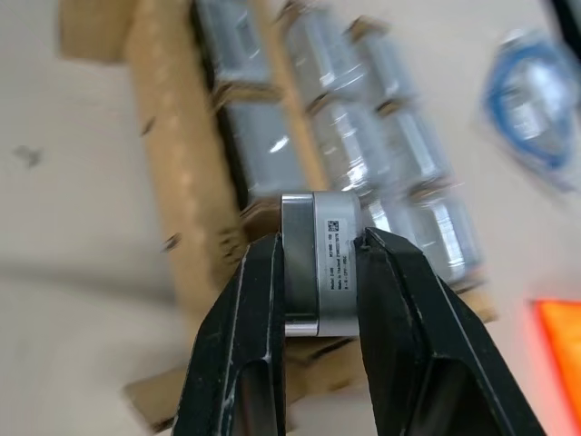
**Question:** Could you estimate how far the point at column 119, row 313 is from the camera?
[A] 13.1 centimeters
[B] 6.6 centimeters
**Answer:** A

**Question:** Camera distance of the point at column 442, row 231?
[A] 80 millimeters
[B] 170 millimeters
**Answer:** B

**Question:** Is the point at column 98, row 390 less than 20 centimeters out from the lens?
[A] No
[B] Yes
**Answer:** B

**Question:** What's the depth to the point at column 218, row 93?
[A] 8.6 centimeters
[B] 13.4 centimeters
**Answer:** B

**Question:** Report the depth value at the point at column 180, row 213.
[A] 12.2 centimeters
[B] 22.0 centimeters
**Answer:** A

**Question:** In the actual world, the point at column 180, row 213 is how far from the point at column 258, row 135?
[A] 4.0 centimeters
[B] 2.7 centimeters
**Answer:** A

